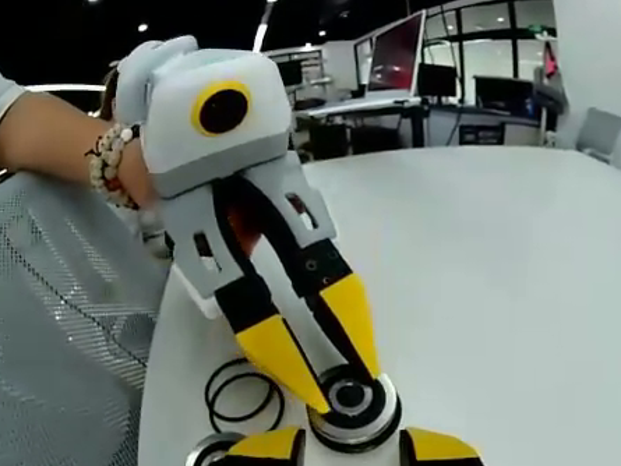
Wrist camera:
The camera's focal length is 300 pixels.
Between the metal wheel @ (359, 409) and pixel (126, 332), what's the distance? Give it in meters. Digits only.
0.209
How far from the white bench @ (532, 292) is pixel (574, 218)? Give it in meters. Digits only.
0.209
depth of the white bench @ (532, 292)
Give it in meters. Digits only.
0.174
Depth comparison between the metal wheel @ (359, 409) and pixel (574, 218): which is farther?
pixel (574, 218)
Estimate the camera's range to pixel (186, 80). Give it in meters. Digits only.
0.103
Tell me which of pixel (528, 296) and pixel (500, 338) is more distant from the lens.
pixel (528, 296)
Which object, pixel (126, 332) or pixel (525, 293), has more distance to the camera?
pixel (126, 332)
